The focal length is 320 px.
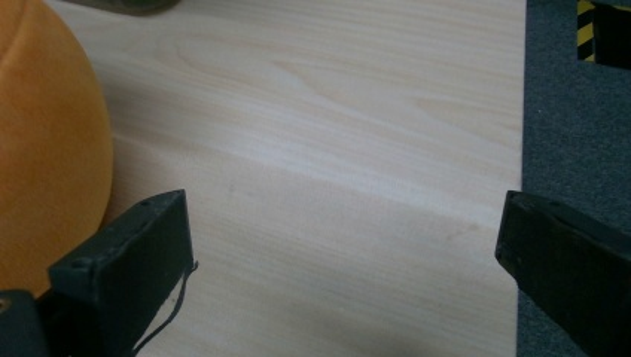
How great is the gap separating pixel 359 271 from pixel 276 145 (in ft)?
0.25

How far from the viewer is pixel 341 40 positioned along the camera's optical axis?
8.24 inches

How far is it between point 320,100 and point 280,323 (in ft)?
0.39

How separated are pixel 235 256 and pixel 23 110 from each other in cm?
8.8

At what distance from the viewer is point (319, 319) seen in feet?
0.42

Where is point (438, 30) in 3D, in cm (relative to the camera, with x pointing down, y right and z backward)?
(-9.8, 8.2, -21.3)

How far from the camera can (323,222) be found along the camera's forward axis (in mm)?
149

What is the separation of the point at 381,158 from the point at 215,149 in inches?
3.41

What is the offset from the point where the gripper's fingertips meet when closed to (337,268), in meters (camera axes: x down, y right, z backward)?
(0.032, 0.001, -0.026)

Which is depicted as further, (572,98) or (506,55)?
(572,98)

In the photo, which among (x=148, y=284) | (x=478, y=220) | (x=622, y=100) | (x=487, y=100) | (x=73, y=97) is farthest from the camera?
(x=622, y=100)

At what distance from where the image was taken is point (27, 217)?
9.4 cm

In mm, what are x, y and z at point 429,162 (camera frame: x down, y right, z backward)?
(-8, 58, -164)

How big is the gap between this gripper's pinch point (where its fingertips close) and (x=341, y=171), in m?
0.05

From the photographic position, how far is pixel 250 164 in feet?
0.54

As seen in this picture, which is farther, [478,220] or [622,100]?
[622,100]

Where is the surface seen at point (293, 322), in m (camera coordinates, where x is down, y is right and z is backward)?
(0.057, -0.008, -0.128)

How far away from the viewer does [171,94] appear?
189 mm

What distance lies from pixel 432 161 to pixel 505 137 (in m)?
0.04

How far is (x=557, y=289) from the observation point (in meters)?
0.07

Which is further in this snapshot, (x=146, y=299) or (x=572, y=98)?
(x=572, y=98)

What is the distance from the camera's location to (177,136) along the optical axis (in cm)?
17.4

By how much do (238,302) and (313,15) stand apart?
18.9cm

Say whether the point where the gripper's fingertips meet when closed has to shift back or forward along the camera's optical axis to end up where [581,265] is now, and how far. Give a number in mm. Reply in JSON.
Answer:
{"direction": "back", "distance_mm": 48}

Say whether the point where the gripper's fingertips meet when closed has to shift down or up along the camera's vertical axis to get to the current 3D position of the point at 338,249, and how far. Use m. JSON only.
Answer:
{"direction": "down", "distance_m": 0.025}

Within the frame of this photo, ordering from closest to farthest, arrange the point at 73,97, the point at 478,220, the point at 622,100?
1. the point at 73,97
2. the point at 478,220
3. the point at 622,100

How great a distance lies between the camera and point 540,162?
90.9cm
